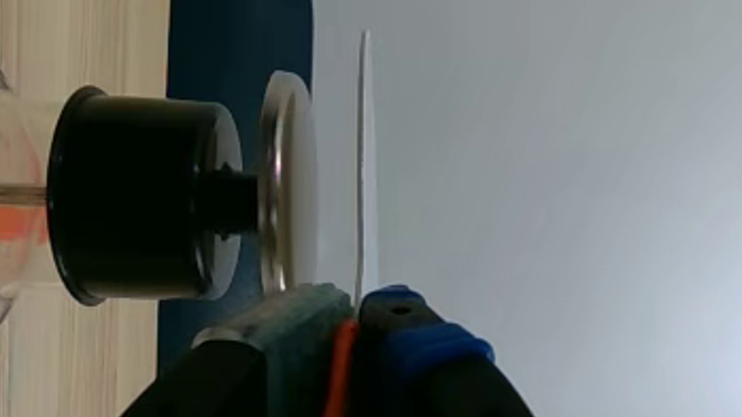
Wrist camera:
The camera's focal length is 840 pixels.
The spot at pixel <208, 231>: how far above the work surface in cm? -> 13.7
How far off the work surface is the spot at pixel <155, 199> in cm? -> 12.9
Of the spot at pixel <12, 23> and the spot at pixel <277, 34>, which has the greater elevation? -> spot at pixel <277, 34>
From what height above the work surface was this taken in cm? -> 17.2
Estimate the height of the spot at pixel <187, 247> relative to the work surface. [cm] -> 13.4
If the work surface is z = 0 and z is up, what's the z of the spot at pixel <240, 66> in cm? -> 3.4
